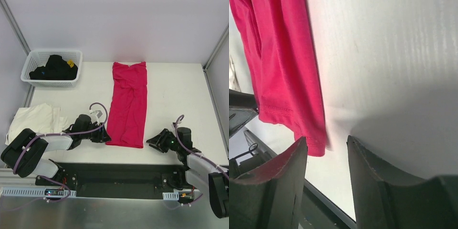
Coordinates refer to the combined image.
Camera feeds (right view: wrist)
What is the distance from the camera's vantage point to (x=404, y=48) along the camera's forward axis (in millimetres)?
92

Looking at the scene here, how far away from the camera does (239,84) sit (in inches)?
20.08

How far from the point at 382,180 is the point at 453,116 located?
4.4 cm

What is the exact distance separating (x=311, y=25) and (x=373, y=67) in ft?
0.22

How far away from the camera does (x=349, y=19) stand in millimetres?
112

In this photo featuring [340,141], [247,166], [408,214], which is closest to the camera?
[408,214]

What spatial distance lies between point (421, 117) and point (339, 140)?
0.280ft

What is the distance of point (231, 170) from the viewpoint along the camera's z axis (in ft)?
1.58

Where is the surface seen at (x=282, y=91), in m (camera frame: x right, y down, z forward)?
(-0.072, -0.027, 0.219)

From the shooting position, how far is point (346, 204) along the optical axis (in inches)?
7.89

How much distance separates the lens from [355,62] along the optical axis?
12.1cm

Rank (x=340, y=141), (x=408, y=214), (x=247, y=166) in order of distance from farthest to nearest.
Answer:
(x=247, y=166), (x=340, y=141), (x=408, y=214)

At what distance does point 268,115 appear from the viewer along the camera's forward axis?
0.798 feet

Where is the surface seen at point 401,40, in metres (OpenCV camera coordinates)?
(0.028, -0.035, 0.092)

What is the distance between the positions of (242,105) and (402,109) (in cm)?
31.4

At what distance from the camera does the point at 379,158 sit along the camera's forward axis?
9.8 cm

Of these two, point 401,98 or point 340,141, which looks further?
point 340,141

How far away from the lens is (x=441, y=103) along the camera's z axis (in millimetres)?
86

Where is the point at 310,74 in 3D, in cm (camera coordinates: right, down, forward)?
(-2.8, -3.5, 15.8)

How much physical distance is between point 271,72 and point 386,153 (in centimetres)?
16.0

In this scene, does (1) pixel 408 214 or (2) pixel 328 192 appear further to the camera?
(2) pixel 328 192

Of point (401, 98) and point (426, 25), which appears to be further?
point (401, 98)

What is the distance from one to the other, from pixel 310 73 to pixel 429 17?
101 millimetres
